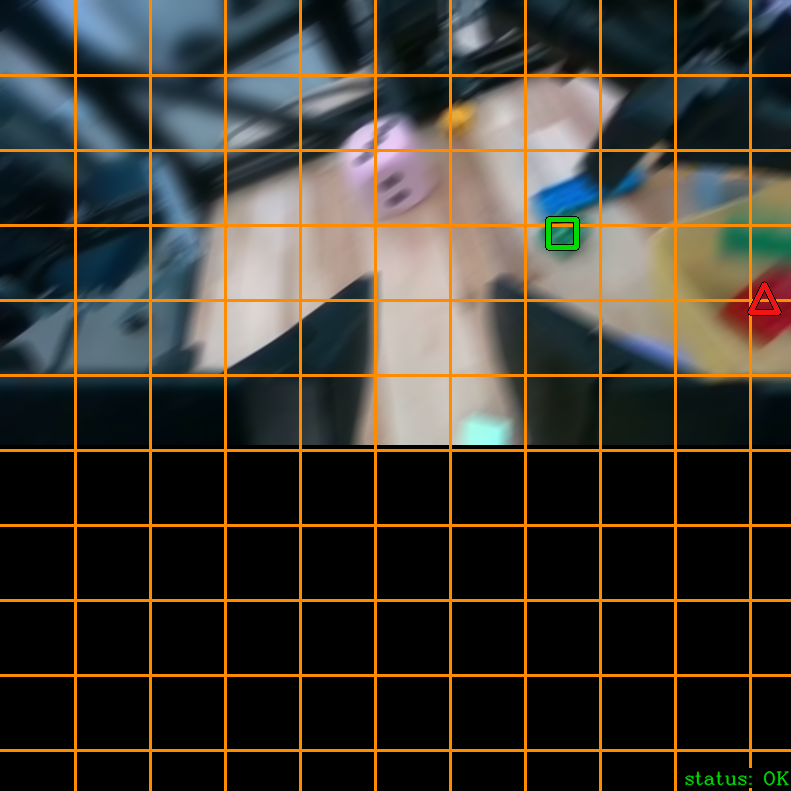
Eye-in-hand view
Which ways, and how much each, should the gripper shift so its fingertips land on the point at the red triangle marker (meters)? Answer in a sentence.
Move 0.251 m right, 0.093 m down and 0.152 m forward.

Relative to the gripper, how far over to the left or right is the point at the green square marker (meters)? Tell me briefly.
0.140 m right or so.

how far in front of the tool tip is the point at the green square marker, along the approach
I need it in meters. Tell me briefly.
0.244 m or so.

